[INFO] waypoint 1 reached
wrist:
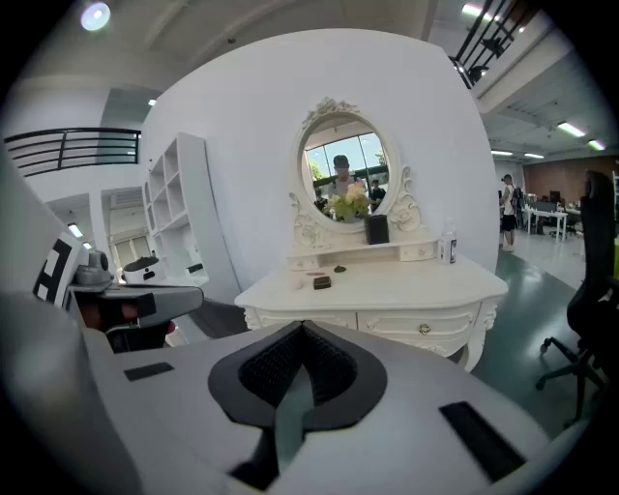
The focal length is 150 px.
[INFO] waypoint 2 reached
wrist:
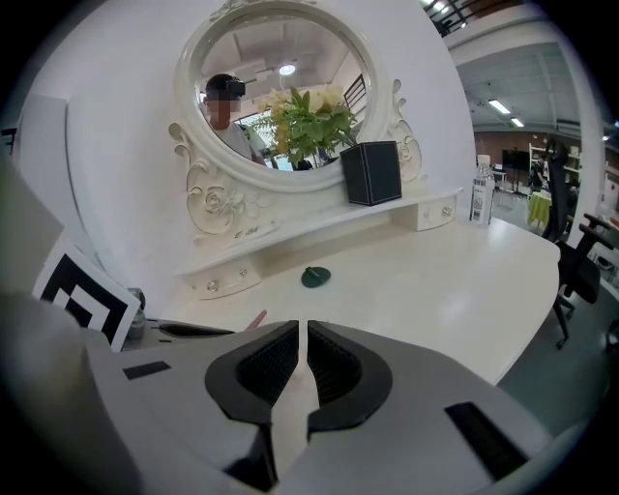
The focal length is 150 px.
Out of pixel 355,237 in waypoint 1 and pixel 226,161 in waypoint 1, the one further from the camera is pixel 226,161 in waypoint 1.
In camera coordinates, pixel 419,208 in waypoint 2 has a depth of 11.1 inches.
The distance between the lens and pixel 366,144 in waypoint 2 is 8.5 inches.
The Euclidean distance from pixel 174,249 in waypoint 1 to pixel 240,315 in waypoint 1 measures 49.9 inches.
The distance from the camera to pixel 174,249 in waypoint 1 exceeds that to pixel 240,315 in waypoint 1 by 23.5 inches.
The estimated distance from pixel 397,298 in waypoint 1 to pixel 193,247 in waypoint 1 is 67.0 inches.
